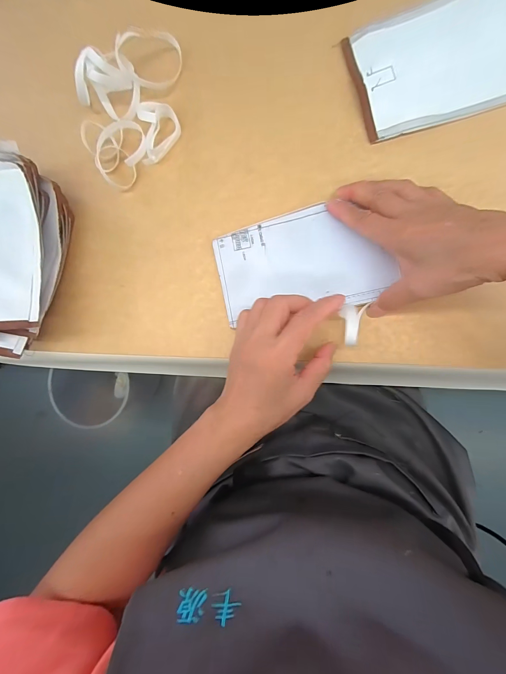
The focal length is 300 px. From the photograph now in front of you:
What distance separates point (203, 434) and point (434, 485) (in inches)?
11.87

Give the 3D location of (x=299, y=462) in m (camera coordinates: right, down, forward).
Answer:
(0.054, 0.145, 0.340)

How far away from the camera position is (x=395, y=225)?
0.253m

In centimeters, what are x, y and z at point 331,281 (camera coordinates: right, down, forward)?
(8.2, -5.8, 30.9)

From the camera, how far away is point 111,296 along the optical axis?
35.0 cm

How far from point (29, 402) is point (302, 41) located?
205.8 centimetres

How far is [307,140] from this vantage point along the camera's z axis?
325 mm

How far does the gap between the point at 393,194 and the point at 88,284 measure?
346mm

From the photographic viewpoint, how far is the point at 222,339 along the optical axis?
327 millimetres

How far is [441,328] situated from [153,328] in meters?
0.309

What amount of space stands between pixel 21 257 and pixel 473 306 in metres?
0.466

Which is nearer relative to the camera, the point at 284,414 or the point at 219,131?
the point at 284,414

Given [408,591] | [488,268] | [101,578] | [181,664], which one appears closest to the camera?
[181,664]

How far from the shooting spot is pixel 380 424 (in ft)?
1.336

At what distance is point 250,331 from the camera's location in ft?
0.847

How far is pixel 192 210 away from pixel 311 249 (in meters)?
0.145

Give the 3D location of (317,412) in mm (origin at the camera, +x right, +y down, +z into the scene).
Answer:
(97, 113, 444)

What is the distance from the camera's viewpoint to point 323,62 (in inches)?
12.71

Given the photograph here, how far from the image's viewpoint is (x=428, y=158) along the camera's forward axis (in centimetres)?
30.7

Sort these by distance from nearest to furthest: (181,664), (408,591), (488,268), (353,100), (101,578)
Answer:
(181,664) → (408,591) → (488,268) → (101,578) → (353,100)

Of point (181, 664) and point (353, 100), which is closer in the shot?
point (181, 664)

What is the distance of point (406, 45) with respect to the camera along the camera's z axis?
0.303m

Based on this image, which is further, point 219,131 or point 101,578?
point 219,131
